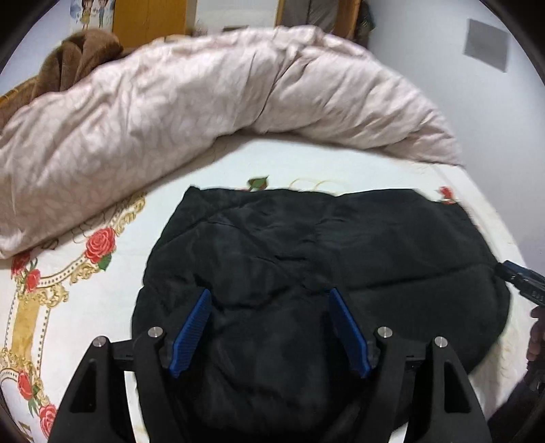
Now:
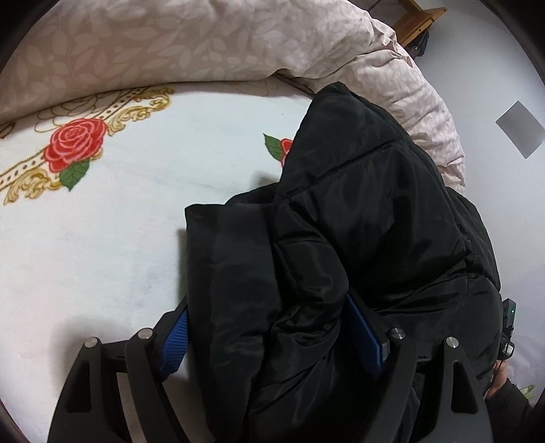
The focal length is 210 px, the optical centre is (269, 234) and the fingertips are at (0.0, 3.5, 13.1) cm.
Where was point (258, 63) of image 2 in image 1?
[190, 147]
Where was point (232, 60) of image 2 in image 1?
[171, 155]
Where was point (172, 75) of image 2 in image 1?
[140, 184]
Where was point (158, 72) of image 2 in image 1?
[131, 186]
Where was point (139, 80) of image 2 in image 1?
[123, 195]
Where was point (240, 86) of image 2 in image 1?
[193, 163]
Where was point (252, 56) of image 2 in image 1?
[181, 146]
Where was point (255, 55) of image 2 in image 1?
[182, 145]
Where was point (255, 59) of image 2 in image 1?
[185, 146]
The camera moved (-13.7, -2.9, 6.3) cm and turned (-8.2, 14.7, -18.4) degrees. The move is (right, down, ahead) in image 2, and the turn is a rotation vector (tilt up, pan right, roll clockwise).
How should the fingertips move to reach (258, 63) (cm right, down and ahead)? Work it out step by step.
In image 1: (190, 147)
Lens distortion: too large to triangulate
Estimated depth ≈ 19.6 cm
Right of the camera ≈ -1.4 cm
Down from the camera ≈ -21.2 cm
Offset = (right, down, depth) − fingertips = (-1.4, -21.2, 19.6) − (0.0, 3.5, 13.1) = (-1.4, -24.7, 6.5) cm
Between the fingers? no
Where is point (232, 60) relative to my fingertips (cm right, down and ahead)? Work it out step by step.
In image 1: (171, 155)
Lens distortion: too large to triangulate
Estimated depth ≈ 17.6 cm
Right of the camera ≈ -4.2 cm
Down from the camera ≈ -19.8 cm
Offset = (right, down, depth) − fingertips = (-4.2, -19.8, 17.6) − (0.0, 3.5, 13.1) = (-4.2, -23.3, 4.5) cm
Between the fingers? no
